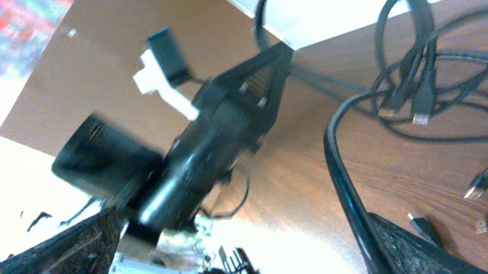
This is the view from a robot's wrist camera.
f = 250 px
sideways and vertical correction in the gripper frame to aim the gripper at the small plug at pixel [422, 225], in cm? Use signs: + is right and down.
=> (+25.6, +19.0)
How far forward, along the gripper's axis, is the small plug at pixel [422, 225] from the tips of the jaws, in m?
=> 0.194
